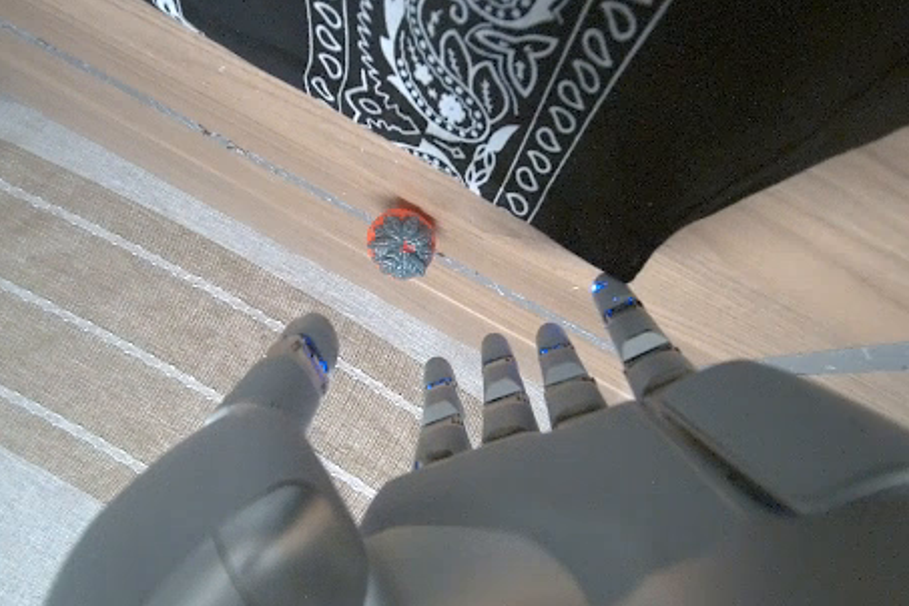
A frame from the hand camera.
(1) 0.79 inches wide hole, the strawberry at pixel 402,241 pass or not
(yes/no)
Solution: No
